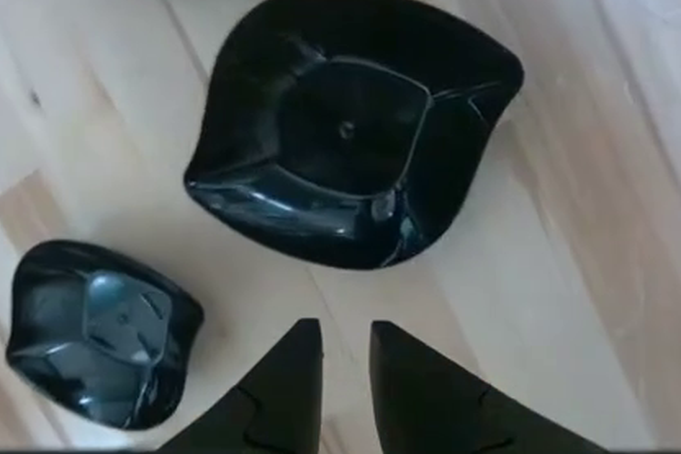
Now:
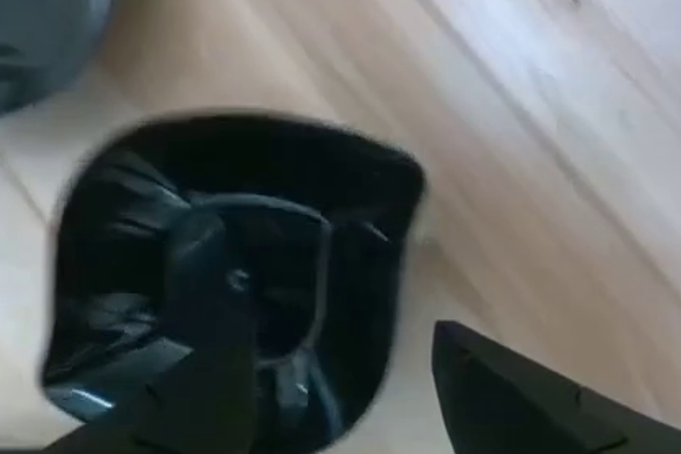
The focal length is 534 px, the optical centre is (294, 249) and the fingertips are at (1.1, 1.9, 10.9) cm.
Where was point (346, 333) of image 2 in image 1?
[436, 183]
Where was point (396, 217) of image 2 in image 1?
[494, 101]
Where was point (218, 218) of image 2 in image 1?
[342, 75]
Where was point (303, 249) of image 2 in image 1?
[407, 112]
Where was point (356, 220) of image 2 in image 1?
[456, 96]
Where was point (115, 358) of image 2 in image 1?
[242, 173]
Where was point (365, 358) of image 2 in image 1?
[444, 204]
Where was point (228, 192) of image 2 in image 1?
[355, 56]
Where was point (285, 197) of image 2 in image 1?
[400, 68]
